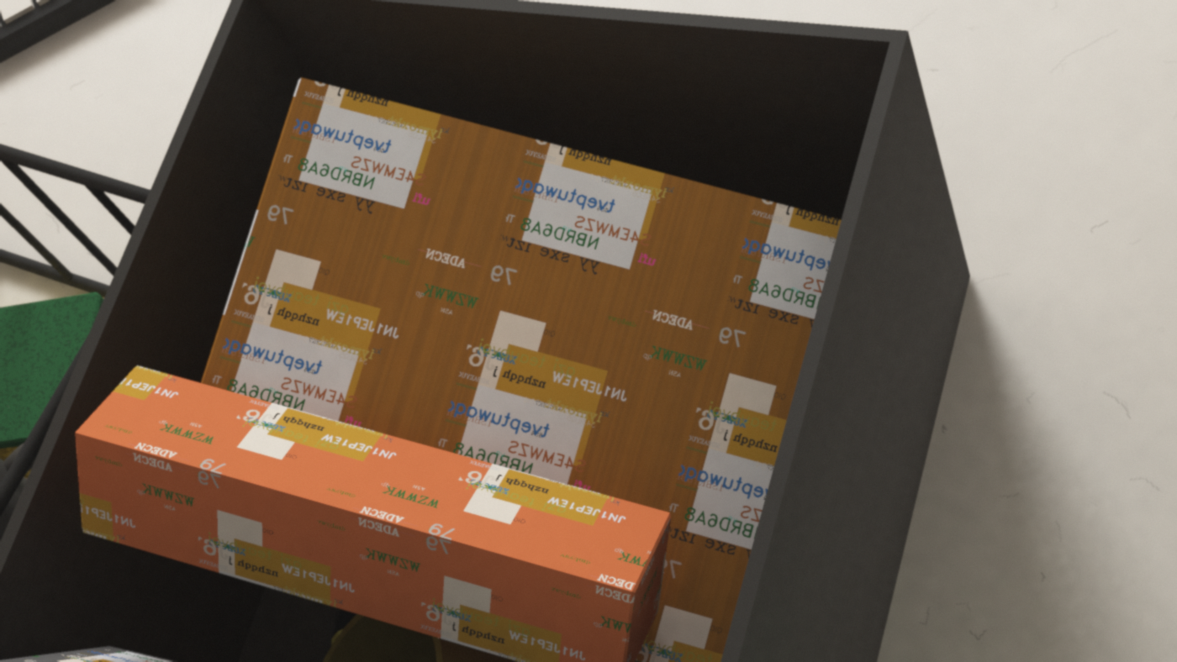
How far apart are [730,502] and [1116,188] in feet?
0.827

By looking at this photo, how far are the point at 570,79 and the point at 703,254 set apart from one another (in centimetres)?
11.2

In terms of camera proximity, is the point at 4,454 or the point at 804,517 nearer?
the point at 804,517

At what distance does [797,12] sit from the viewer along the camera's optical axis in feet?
3.011

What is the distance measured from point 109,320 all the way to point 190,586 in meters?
0.126

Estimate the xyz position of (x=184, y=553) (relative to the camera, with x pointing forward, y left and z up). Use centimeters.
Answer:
(67.1, 13.1, -7.2)

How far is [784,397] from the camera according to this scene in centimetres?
68.6

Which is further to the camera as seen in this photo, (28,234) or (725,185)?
(28,234)

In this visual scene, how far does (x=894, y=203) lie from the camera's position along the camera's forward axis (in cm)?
70.2

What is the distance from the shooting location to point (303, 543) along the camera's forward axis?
65.1cm

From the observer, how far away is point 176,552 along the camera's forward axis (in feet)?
2.205

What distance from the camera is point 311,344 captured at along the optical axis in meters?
0.698

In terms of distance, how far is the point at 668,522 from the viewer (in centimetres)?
64.7

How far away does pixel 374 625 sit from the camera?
73.4 cm

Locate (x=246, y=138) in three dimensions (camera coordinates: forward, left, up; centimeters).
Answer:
(79.6, 13.1, 7.4)

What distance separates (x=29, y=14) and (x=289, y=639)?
1.238 feet

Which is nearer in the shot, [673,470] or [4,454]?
[673,470]
